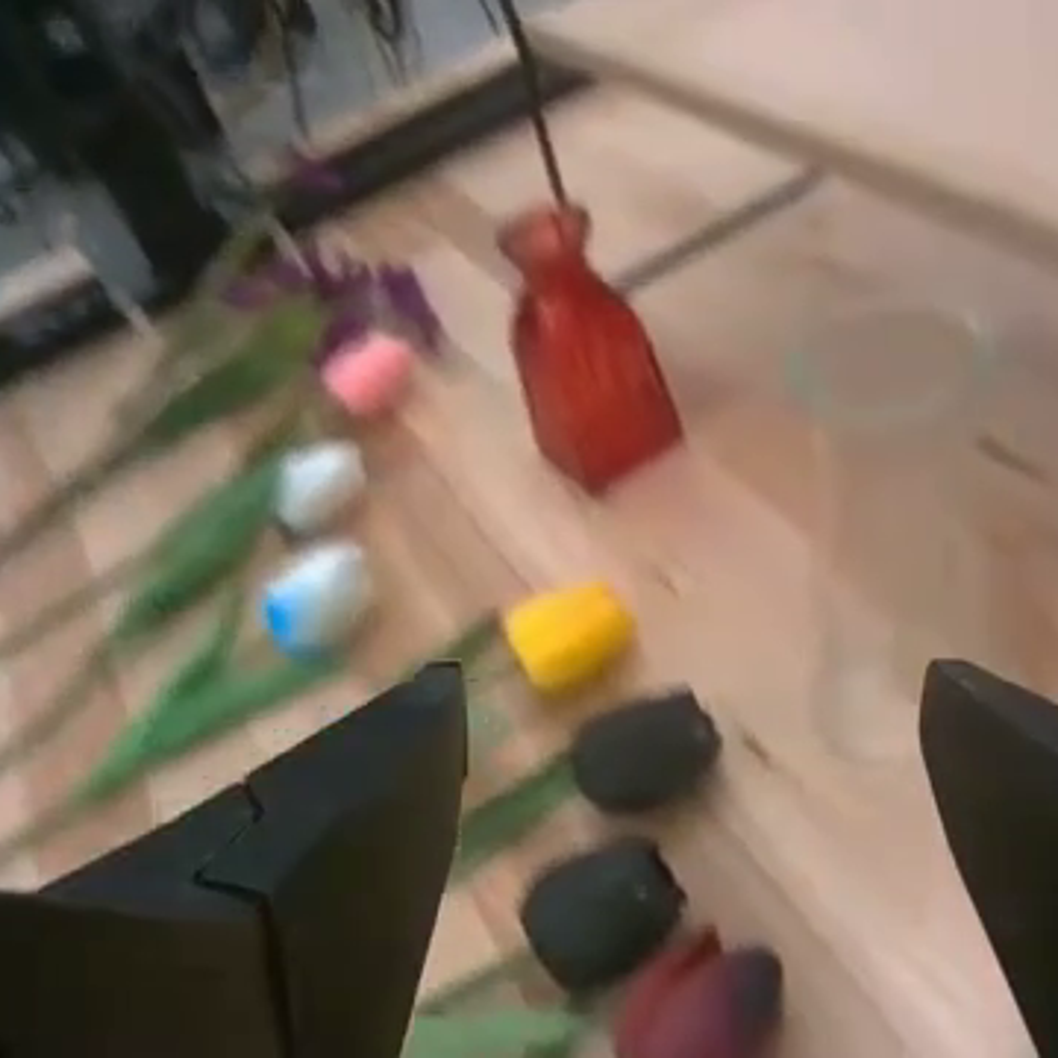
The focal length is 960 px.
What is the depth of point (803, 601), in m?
0.35
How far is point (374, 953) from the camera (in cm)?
7.6
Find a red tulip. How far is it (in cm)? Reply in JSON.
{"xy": [703, 1009], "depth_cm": 23.5}
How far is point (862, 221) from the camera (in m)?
0.51
